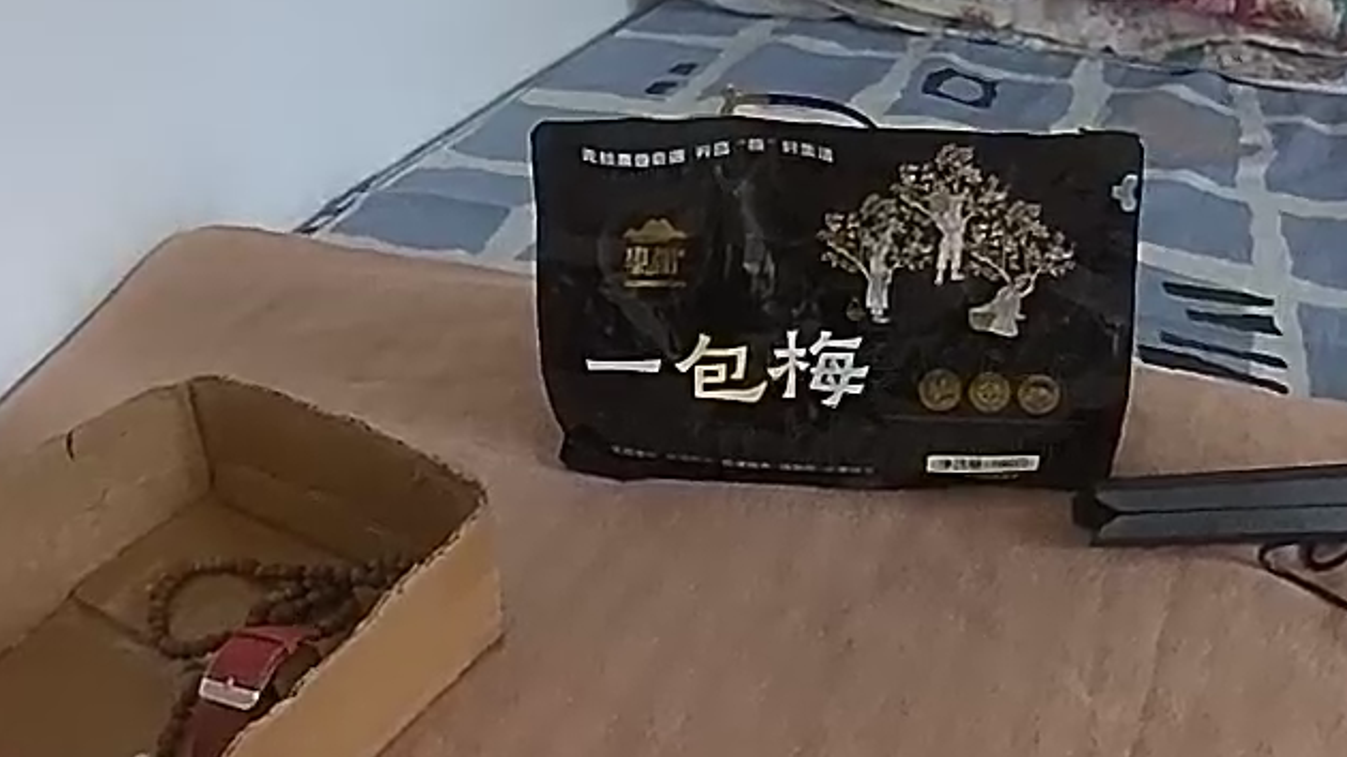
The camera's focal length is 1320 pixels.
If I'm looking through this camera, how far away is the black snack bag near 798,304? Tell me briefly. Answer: The camera sees the black snack bag near 798,304 at a depth of 50.7 cm.
